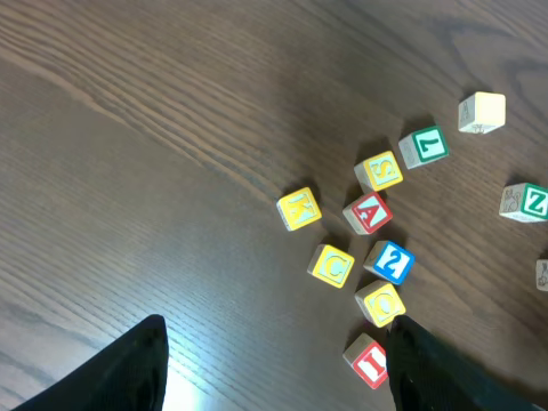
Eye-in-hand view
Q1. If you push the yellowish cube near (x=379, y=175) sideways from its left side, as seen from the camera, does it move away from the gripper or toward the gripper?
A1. away from the gripper

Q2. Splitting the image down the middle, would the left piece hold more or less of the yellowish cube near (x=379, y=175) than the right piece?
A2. less

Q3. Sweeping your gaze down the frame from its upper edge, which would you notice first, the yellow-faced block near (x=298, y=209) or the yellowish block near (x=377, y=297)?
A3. the yellow-faced block

